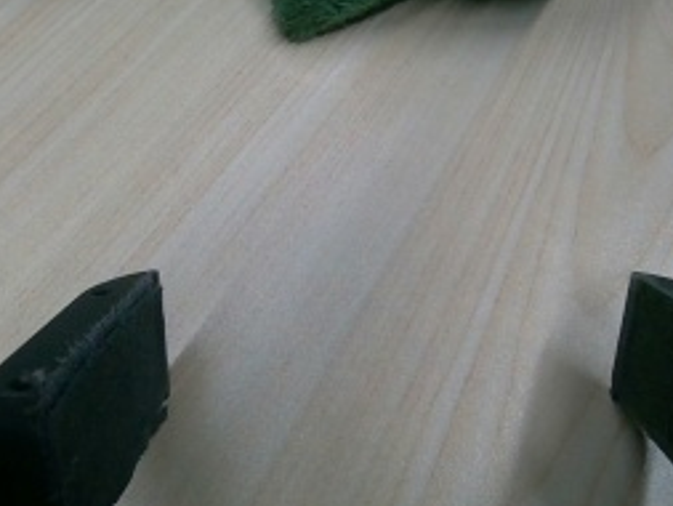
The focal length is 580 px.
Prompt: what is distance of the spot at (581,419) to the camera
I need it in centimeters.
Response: Approximately 10.0 centimeters

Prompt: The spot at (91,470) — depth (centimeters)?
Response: Approximately 6.4 centimeters

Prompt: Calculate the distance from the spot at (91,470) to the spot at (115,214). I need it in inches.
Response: Approximately 2.7 inches

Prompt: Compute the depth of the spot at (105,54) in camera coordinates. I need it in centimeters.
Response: Approximately 14.5 centimeters

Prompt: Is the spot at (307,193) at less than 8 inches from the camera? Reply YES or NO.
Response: YES

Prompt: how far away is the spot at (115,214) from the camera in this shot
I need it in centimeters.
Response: Approximately 12.2 centimeters

